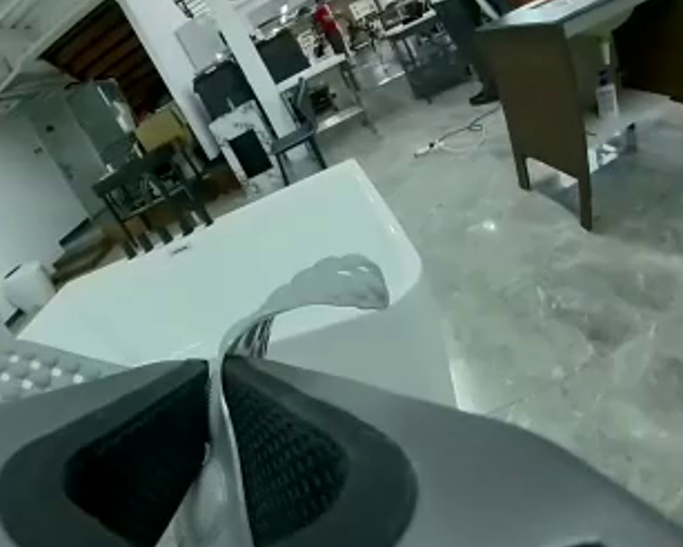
(1) Looking at this photo, is the spot at pixel (x=205, y=27) or the spot at pixel (x=490, y=7) farther from where the picture was taken?
A) the spot at pixel (x=490, y=7)
B) the spot at pixel (x=205, y=27)
Solution: B) the spot at pixel (x=205, y=27)
(2) What distance separates the spot at pixel (x=50, y=196) from the camera?
A) 22 feet
B) 11 feet
Solution: B) 11 feet
(3) Is the distance from the camera to the spot at pixel (x=205, y=252) greater than the distance to the spot at pixel (x=248, y=136)?
A) No
B) Yes
Solution: A) No
(4) Kindly provide the distance between the spot at pixel (x=172, y=116) and the spot at pixel (x=205, y=252).
A) 6 feet
B) 9 feet
Solution: B) 9 feet
(5) Estimate depth: the spot at pixel (x=172, y=116).
A) 5 feet
B) 10 feet
Solution: B) 10 feet
(6) What depth would a depth sensor at the camera report for the spot at pixel (x=212, y=94)?
A) 18 feet
B) 10 feet
C) 64 feet
D) 34 feet
Solution: B) 10 feet
